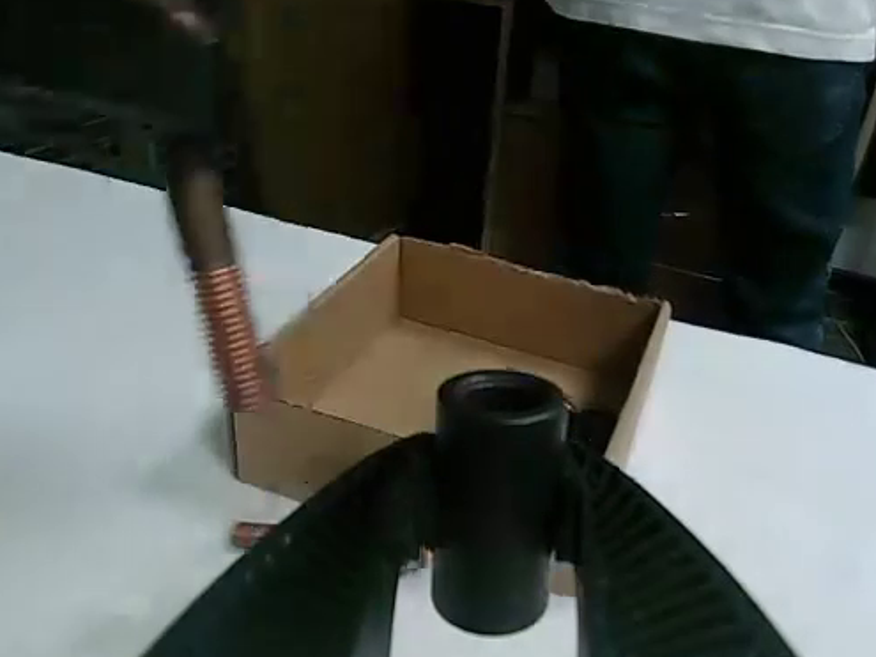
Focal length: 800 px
Roughly how long would you say the sleeve located at (498, 528) is?
[A] 10 centimetres
[B] 5 centimetres
[B]
Ignore everything else; how wide is the sleeve located at (498, 528)? Round it.
2 centimetres
Camera distance of the sleeve located at (498, 528)?
[A] 28 centimetres
[B] 13 centimetres
[B]
